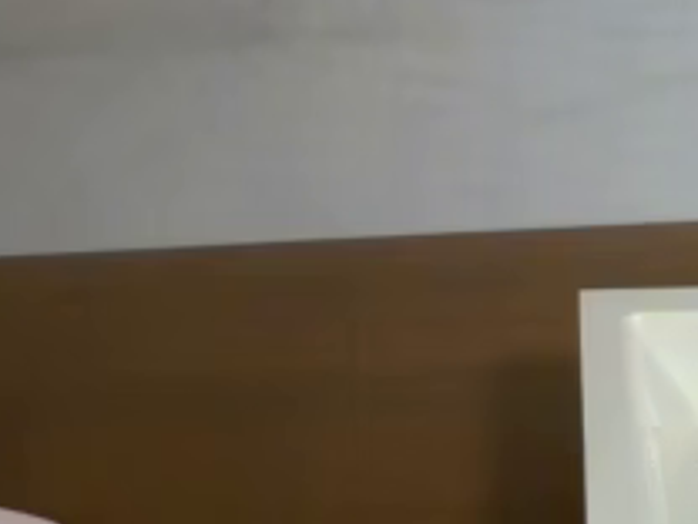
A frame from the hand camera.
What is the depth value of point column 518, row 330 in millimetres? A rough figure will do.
510 millimetres
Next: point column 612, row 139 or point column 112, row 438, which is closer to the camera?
point column 112, row 438
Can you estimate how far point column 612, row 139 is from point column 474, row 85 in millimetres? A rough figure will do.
79 millimetres
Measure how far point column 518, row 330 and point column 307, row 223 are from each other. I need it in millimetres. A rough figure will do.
171 millimetres
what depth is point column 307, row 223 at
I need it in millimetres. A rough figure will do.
636 millimetres
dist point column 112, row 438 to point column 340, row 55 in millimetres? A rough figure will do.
241 millimetres
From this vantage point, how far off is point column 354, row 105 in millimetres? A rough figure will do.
604 millimetres
